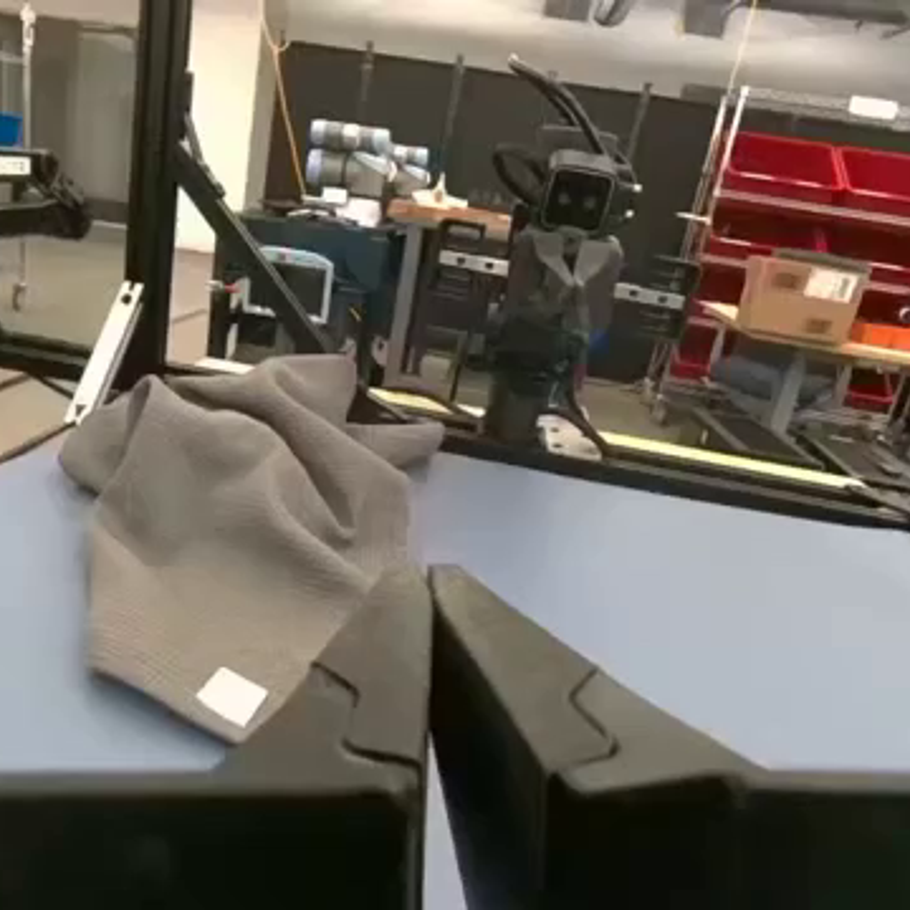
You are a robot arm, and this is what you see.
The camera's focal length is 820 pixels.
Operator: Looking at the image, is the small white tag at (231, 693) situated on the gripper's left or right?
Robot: Left.
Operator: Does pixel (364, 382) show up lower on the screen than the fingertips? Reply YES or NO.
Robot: NO.
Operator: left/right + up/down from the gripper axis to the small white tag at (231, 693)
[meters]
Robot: Left: 0.064 m, down: 0.171 m.
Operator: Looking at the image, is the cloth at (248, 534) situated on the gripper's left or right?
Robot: Left.
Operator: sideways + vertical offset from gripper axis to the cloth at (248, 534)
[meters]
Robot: Left: 0.069 m, down: 0.149 m.
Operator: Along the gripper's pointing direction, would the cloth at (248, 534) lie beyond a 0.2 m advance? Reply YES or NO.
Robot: YES.
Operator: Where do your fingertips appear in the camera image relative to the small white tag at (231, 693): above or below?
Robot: Above.
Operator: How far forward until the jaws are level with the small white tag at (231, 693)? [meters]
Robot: 0.210 m.
